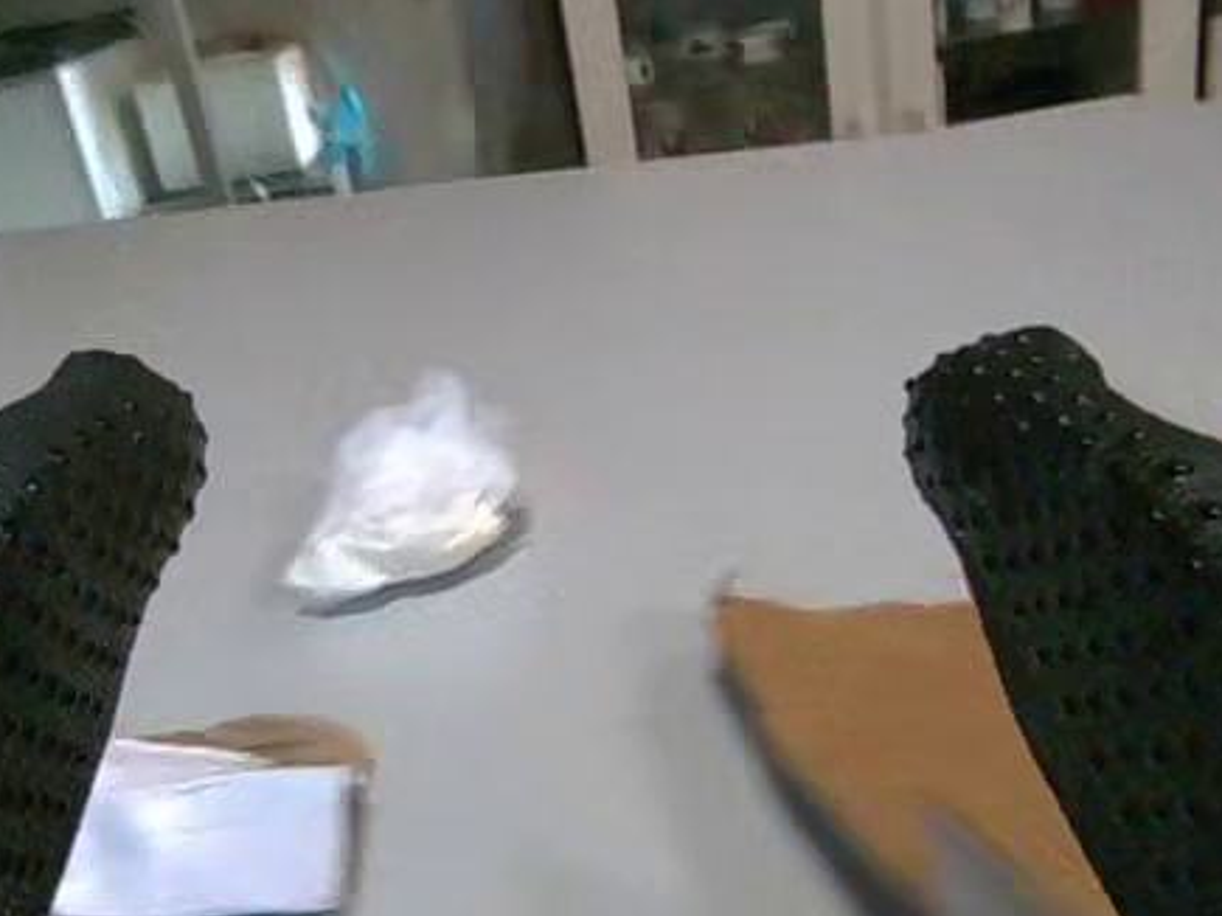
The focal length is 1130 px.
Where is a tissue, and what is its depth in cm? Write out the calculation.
Position in the image: (405, 495)
Edges: (281, 581), (495, 436)
Apparent size = √((495 − 281)² + (581 − 436)²) = 258 px
Actual size ≈ 6.9 cm
Distance from the camera = focal length × actual size / apparent size = 1130 × 6.9 / 258 = 30.2 cm
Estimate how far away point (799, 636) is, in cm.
23.7
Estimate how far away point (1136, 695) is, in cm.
7.2
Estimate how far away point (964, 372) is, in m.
0.096
